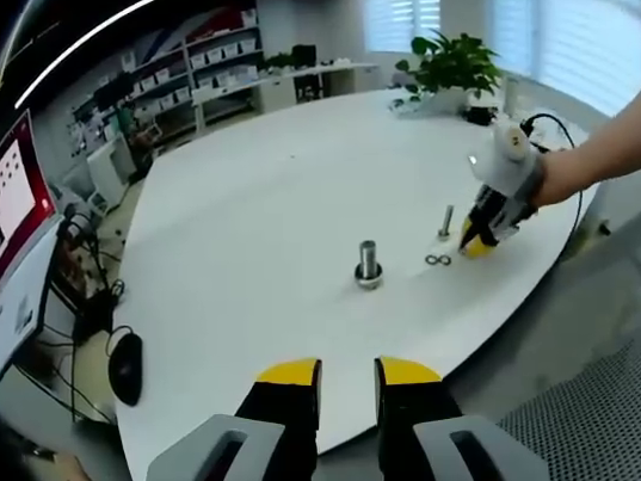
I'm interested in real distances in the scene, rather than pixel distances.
[request] distance the spot at (309,281) and the spot at (265,116)
No need to be exact.
[reply] 95 centimetres
[request] distance the spot at (309,66) and the spot at (401,263)
No need to be exact.
[reply] 368 centimetres
[request] distance the spot at (546,141) and the spot at (464,170)
No need to be exact.
[reply] 61 centimetres
[request] i need the depth for the spot at (155,152)
No need to be exact.
[reply] 345 centimetres
